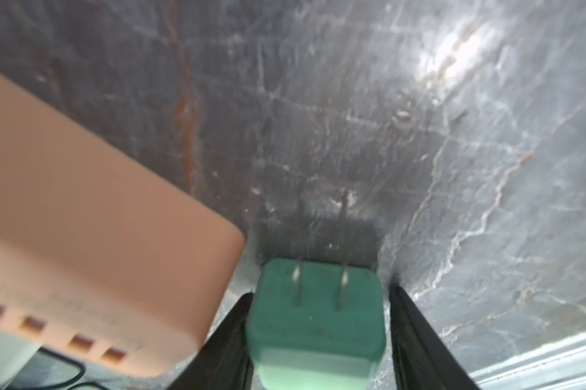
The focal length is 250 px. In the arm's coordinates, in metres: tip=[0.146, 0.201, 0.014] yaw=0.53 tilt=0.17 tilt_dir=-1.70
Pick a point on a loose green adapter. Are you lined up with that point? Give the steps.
Loose green adapter: pixel (314, 326)
Spot straight below the gripper: (323, 313)
Offset right in the picture ≈ -0.001 m
Offset up in the picture ≈ 0.018 m (measured parallel to the ground, though from here the point appears below the landing spot)
Picture right, in the arm's axes = (cos(yaw), sin(yaw)) = (cos(0.53), sin(0.53)) = (0.863, 0.506)
Picture up, in the arm's axes = (-sin(yaw), cos(yaw)) = (-0.506, 0.863)
Move = offset right × picture right + offset up × picture up = -0.001 × (0.863, 0.506) + 0.018 × (-0.506, 0.863) = (-0.010, 0.015) m
Goal = tip + move = (0.146, 0.201) + (-0.010, 0.015) = (0.136, 0.216) m
Length of the move = √((-0.010)² + 0.015²) = 0.018 m
Lined up (within 0.02 m)? 0.018 < 0.02, so yes
